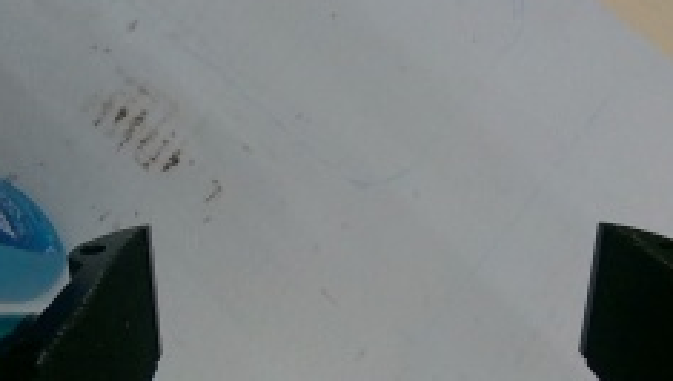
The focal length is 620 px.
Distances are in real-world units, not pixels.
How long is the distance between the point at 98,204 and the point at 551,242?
0.936 feet

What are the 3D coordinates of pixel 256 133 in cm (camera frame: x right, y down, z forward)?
(-5.1, -3.6, 39.9)

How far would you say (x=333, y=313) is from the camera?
380 millimetres

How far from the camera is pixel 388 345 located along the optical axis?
1.243 ft

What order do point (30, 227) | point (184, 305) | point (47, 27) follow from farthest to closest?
1. point (47, 27)
2. point (184, 305)
3. point (30, 227)

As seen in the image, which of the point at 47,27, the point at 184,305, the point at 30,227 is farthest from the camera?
the point at 47,27

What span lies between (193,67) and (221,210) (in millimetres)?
96

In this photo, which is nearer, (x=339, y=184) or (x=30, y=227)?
(x=30, y=227)

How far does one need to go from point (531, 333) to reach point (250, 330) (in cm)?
17.3

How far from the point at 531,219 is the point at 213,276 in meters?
0.203

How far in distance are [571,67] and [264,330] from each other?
0.262m

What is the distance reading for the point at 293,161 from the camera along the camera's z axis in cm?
39.7

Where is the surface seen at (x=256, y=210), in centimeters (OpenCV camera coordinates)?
(-5.0, 1.3, 38.9)

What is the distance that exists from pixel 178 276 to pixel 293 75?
0.484ft

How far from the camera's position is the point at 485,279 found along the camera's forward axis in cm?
39.0

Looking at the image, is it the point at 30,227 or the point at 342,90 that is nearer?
the point at 30,227

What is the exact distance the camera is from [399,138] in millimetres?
404

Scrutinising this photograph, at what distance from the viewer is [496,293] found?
0.389m

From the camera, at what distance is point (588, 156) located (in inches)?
16.15

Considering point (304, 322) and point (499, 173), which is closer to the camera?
point (304, 322)

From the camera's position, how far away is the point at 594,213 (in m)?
0.403

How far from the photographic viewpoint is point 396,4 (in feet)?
1.383

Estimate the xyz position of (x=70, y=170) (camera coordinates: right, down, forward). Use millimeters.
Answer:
(-169, -13, 387)
